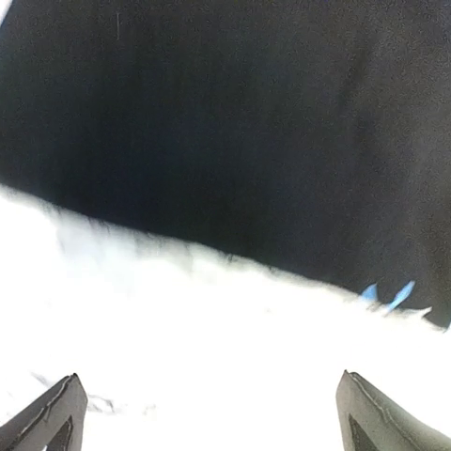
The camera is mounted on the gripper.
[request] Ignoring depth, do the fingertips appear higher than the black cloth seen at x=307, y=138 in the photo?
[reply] no
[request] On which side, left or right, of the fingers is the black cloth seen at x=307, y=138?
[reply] right
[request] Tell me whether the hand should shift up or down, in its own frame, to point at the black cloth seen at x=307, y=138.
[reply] up
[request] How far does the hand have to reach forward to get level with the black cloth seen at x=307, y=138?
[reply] around 9.1cm
